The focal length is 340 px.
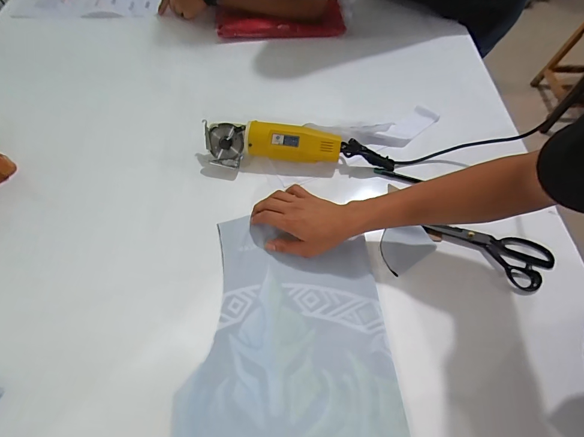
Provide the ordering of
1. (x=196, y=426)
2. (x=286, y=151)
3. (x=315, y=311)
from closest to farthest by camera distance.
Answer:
(x=196, y=426), (x=315, y=311), (x=286, y=151)

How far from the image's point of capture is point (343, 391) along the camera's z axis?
430mm

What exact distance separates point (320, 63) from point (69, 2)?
2.424ft

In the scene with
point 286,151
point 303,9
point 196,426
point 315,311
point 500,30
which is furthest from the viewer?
point 500,30

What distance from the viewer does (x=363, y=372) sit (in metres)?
0.442

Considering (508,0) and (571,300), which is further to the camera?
(508,0)

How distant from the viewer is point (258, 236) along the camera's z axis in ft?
1.801

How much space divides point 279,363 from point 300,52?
69.8 cm

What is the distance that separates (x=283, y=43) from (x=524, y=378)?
0.800m

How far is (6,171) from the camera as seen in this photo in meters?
0.616

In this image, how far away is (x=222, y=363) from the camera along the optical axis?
0.449 meters

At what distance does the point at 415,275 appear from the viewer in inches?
20.10

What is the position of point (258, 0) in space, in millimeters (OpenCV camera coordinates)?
(-81, -529, 815)

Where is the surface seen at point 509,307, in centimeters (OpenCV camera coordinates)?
(31.8, 13.1, 49.1)

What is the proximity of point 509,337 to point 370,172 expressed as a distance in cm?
33.2

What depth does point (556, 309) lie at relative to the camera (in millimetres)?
488

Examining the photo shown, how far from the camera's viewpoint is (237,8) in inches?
32.31

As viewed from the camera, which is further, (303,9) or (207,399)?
(303,9)

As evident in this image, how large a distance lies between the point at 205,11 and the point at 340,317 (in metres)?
0.789

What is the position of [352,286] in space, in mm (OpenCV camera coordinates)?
(91, 102, 501)

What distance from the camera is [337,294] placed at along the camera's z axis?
49.7 centimetres

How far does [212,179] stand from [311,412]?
40.5cm

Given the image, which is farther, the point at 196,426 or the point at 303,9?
the point at 303,9
